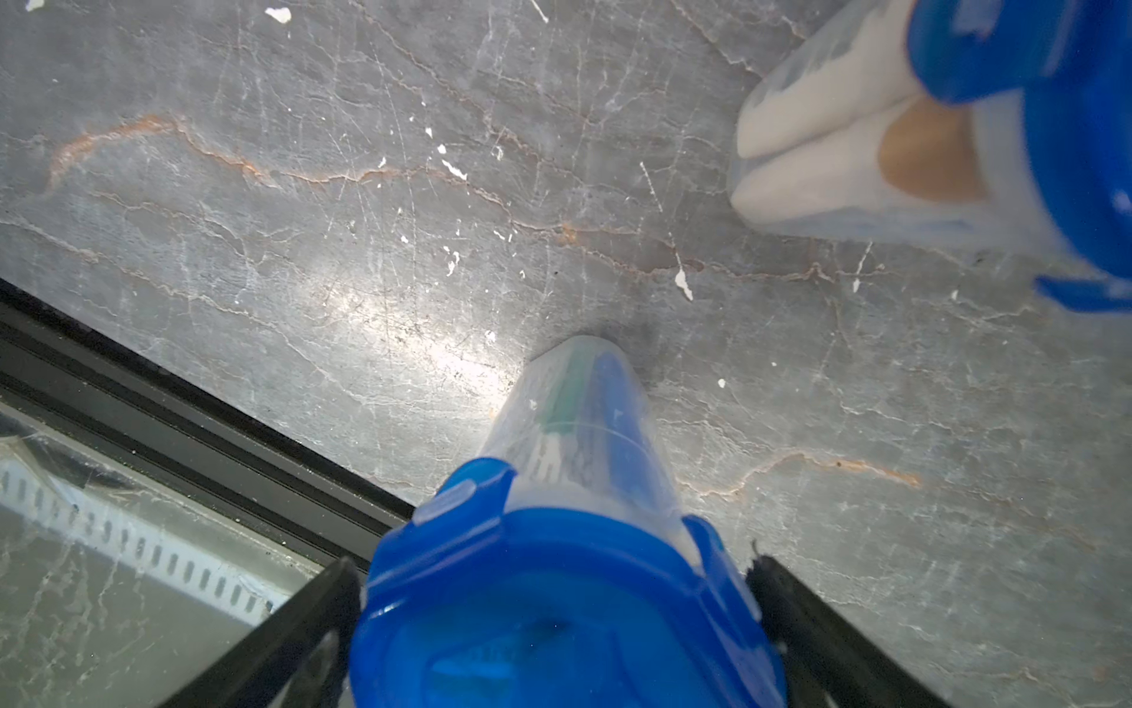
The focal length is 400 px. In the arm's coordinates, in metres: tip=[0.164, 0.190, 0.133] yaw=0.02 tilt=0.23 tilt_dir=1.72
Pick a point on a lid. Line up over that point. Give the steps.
Lid: at (1020, 33)
Spot straight below the gripper: (564, 393)
Gap right in the picture ≈ 0.063 m
Gap up in the picture ≈ 0.099 m
Picture right, in the arm's axes = (cos(yaw), sin(yaw)) = (cos(0.02), sin(0.02)) = (1.000, 0.020)
Picture up, in the arm's axes = (-sin(yaw), cos(yaw)) = (-0.020, 1.000)
Move = gap right × picture right + gap up × picture up = 0.063 × (1.000, 0.020) + 0.099 × (-0.020, 1.000) = (0.061, 0.100) m
New position = tip + move = (0.164, 0.190) + (0.061, 0.100) = (0.225, 0.290) m
Length of the move = √(0.061² + 0.100²) = 0.117 m
Lined up before the move (within 0.02 m)? 0.117 ≥ 0.02, so no
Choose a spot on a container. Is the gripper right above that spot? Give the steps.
Container: at (941, 124)
Spot straight below the gripper: (564, 393)
Gap right in the picture ≈ 0.068 m
Gap up in the picture ≈ 0.093 m
Picture right, in the arm's axes = (cos(yaw), sin(yaw)) = (cos(0.02), sin(0.02)) = (1.000, 0.020)
Picture up, in the arm's axes = (-sin(yaw), cos(yaw)) = (-0.020, 1.000)
Move = gap right × picture right + gap up × picture up = 0.068 × (1.000, 0.020) + 0.093 × (-0.020, 1.000) = (0.066, 0.094) m
New position = tip + move = (0.164, 0.190) + (0.066, 0.094) = (0.230, 0.284) m
Length of the move = √(0.066² + 0.094²) = 0.115 m
Lined up (within 0.02 m)? 0.115 ≥ 0.02, so no
